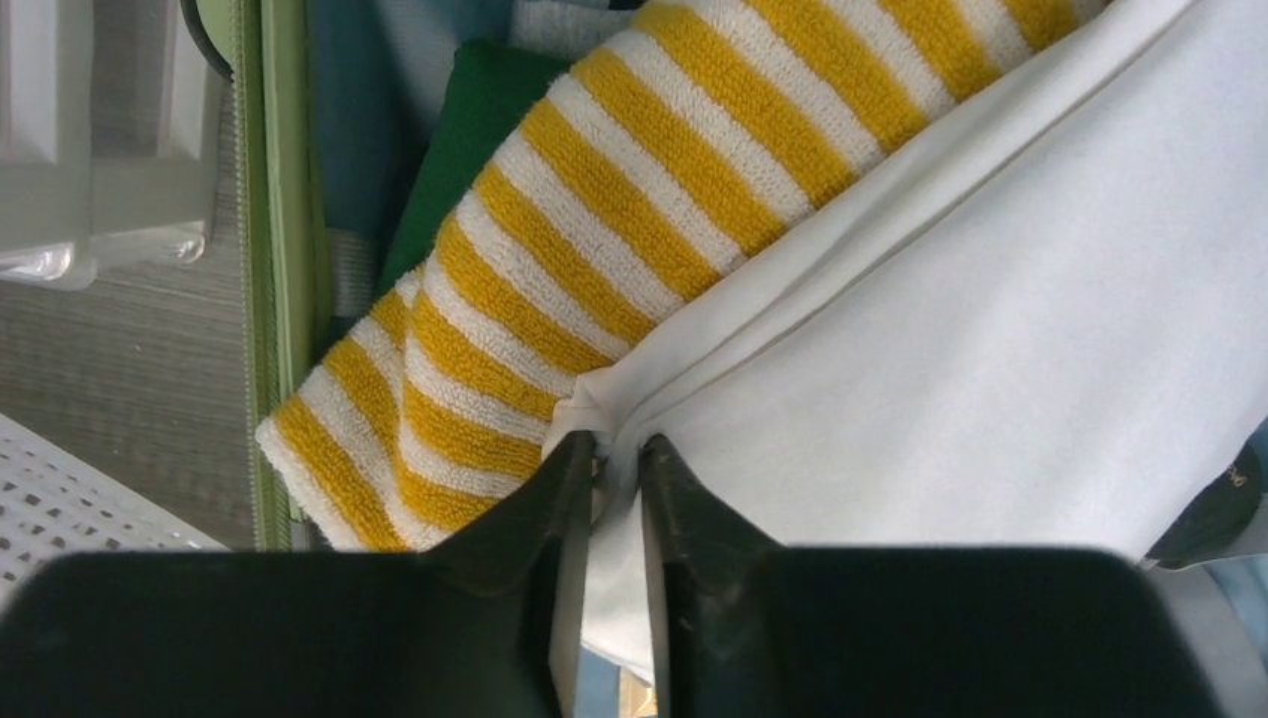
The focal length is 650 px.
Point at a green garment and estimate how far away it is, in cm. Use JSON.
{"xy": [500, 81], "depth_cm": 16.6}
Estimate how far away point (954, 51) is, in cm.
11.4
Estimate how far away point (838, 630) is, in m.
0.032
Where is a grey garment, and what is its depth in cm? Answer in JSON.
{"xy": [561, 30], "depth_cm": 18.7}
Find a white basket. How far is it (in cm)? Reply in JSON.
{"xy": [68, 509], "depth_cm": 29.6}
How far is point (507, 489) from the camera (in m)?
0.144
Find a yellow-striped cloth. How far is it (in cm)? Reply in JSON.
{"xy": [702, 133], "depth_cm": 12.2}
